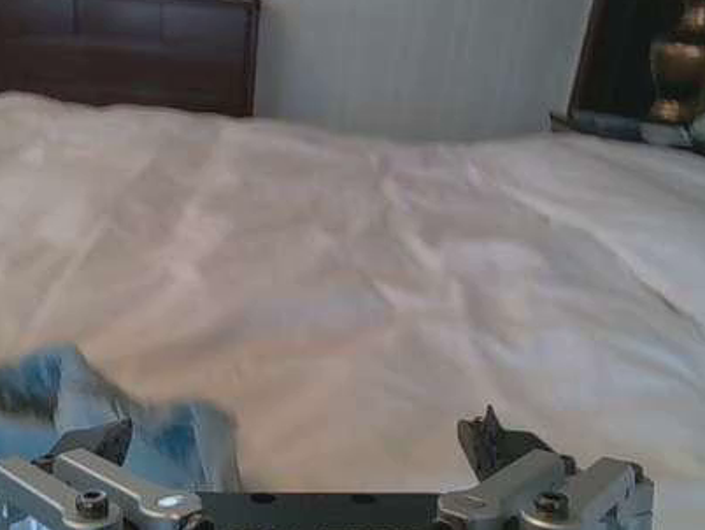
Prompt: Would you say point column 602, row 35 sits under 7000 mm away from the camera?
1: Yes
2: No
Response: 1

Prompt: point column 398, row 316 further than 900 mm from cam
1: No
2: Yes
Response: 1

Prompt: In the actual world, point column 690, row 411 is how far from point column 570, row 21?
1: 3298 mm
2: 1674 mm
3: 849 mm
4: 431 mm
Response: 1

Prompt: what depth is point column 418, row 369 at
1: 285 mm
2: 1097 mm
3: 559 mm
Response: 3

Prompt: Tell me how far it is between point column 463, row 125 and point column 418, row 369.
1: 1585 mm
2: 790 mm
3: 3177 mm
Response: 3

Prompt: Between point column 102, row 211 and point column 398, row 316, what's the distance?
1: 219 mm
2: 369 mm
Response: 2

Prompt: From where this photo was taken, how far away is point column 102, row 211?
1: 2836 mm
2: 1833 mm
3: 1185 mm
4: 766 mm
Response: 4

